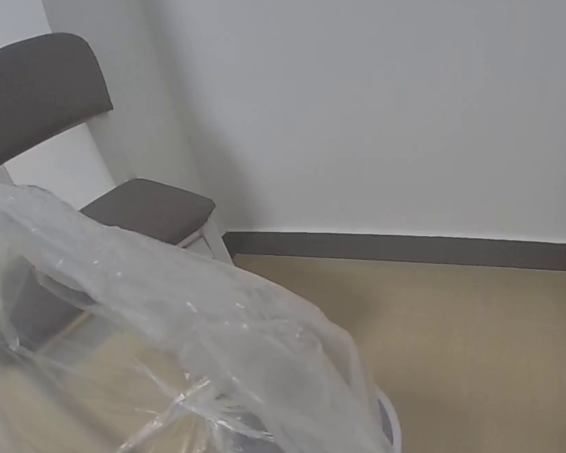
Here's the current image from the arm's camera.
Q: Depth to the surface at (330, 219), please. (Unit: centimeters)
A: 99.8
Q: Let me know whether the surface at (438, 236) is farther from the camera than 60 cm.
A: yes
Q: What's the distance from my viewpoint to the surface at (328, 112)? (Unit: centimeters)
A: 82.7
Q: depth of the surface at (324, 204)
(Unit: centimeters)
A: 98.1
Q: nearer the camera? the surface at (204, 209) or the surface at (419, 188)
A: surface at (204, 209)
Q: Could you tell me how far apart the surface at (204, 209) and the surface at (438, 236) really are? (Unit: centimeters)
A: 60.3
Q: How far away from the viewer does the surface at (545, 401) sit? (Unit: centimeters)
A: 49.6
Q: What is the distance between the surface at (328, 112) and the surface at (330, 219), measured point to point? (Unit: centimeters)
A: 30.3
